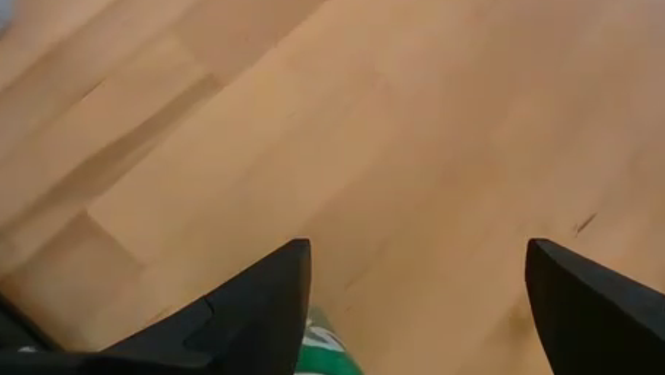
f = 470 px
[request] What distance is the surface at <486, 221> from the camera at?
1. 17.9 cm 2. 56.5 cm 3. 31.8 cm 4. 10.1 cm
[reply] 3.
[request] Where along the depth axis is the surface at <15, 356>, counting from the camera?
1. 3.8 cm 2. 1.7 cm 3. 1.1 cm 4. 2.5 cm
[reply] 1.
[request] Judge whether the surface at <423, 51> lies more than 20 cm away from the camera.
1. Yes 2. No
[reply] 1.
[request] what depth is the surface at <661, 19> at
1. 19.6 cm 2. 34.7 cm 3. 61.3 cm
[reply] 2.
